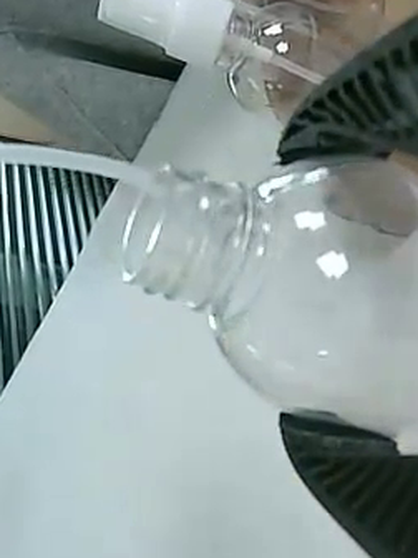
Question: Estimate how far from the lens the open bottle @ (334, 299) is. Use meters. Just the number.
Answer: 0.115

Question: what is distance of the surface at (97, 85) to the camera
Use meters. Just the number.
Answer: 0.571

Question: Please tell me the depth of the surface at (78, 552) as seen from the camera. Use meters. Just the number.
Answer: 0.494

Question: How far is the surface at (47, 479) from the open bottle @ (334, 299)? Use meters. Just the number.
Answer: 0.495

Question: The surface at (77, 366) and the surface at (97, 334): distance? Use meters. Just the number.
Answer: 0.035

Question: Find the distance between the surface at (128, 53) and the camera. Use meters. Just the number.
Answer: 0.579

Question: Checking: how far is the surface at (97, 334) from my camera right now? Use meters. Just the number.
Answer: 0.553

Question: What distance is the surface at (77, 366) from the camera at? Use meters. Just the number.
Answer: 0.569

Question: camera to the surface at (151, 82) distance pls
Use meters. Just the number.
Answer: 0.589

